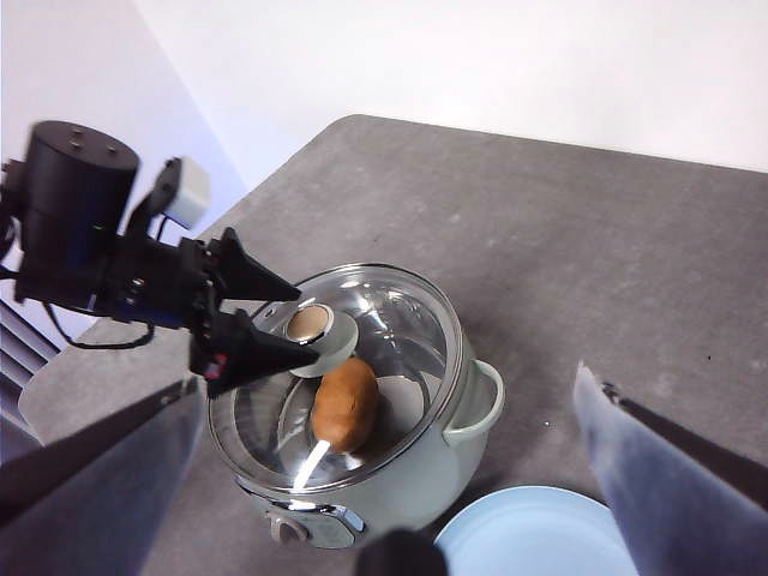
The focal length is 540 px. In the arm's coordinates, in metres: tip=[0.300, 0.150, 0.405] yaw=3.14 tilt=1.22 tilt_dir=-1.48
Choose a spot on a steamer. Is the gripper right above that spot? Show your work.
Steamer: pixel (409, 467)
Going straight down, the gripper lands: below the image
Offset right in the image ≈ -0.053 m
Offset up in the image ≈ 0.138 m
Image right, in the arm's axes = (cos(yaw), sin(yaw)) = (cos(3.14), sin(3.14)) = (-1.000, 0.002)
Image up, in the arm's axes = (-sin(yaw), cos(yaw)) = (-0.002, -1.000)
Move = offset right × image right + offset up × image up = -0.053 × (-1.000, 0.002) + 0.138 × (-0.002, -1.000) = (0.053, -0.138) m
New position = tip + move = (0.300, 0.150) + (0.053, -0.138) = (0.353, 0.012) m
Distance to move = √(0.053² + (-0.138)²) = 0.148 m
Lined up (within 0.02 m)? 0.148 ≥ 0.02, so no
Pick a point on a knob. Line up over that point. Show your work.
Knob: pixel (312, 324)
Going straight down, the gripper lands: below the image
Offset right in the image ≈ -0.117 m
Offset up in the image ≈ 0.234 m
Image right, in the arm's axes = (cos(yaw), sin(yaw)) = (cos(3.14), sin(3.14)) = (-1.000, 0.002)
Image up, in the arm's axes = (-sin(yaw), cos(yaw)) = (-0.002, -1.000)
Move = offset right × image right + offset up × image up = -0.117 × (-1.000, 0.002) + 0.234 × (-0.002, -1.000) = (0.117, -0.234) m
New position = tip + move = (0.300, 0.150) + (0.117, -0.234) = (0.417, -0.084) m
Distance to move = √(0.117² + (-0.234)²) = 0.262 m
Lined up before the move (within 0.02 m)? 0.262 ≥ 0.02, so no
